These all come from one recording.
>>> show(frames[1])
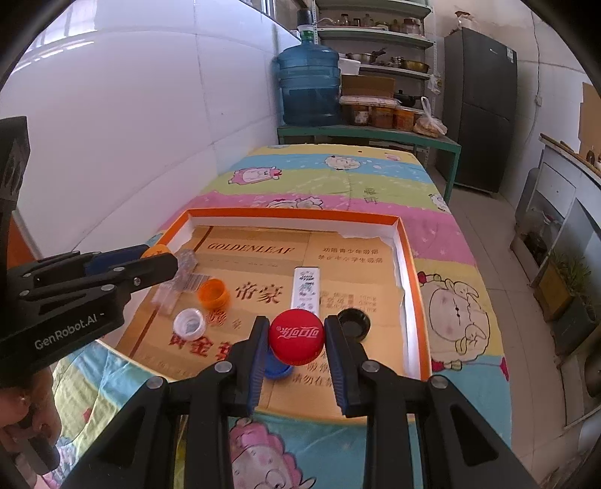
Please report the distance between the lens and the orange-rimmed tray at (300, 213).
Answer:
Somewhere near 28.8 cm.
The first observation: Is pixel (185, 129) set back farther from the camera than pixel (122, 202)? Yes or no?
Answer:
yes
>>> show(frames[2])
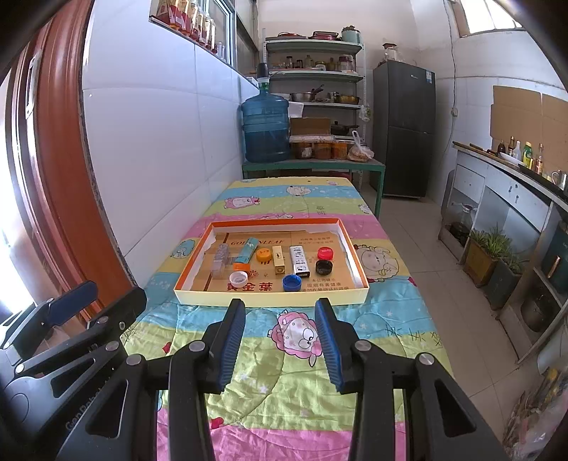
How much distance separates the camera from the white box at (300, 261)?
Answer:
Roughly 38.7 cm from the viewpoint.
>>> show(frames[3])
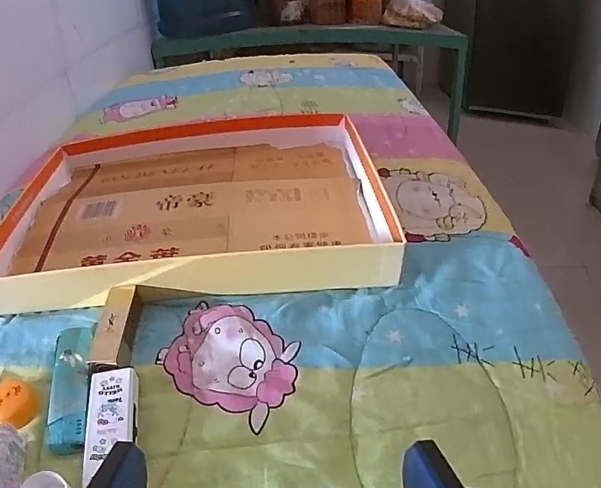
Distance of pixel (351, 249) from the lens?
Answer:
Depth: 26.5 cm.
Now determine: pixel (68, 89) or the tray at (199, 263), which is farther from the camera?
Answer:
Pixel (68, 89), by depth.
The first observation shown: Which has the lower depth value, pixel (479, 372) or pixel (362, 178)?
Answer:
Pretty sure it's pixel (479, 372).
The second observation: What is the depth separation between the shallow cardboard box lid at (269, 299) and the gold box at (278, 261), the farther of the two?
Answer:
I'd say 7.3 cm.
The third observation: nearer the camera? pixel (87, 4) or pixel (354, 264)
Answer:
The nearer one is pixel (354, 264).
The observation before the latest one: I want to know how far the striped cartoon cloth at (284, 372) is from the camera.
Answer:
23.1 cm, roughly.
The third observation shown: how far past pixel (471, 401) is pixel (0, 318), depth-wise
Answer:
Roughly 5.6 cm.
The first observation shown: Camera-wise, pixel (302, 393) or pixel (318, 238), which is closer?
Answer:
That would be pixel (302, 393).
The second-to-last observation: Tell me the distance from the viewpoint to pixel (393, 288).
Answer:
I'd say 33.4 cm.
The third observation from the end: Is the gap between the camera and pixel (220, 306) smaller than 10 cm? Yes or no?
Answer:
no
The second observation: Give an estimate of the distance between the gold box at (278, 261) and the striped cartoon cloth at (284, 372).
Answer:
Around 19.5 cm, point to point.
